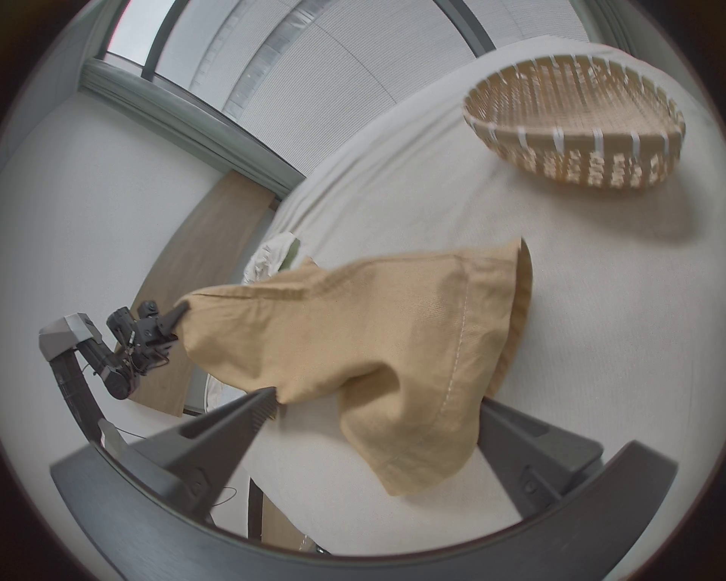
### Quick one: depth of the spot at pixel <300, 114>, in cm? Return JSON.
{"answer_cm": 91.4}

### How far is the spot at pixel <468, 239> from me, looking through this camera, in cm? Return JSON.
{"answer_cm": 19.1}

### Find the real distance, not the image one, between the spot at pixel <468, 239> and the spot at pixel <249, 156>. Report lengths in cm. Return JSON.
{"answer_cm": 144.3}

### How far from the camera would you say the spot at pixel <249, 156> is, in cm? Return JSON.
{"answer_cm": 101.6}

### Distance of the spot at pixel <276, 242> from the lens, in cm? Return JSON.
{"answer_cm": 60.6}

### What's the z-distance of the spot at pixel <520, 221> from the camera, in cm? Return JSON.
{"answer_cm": 15.3}

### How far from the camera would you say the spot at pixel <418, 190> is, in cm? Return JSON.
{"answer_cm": 28.9}

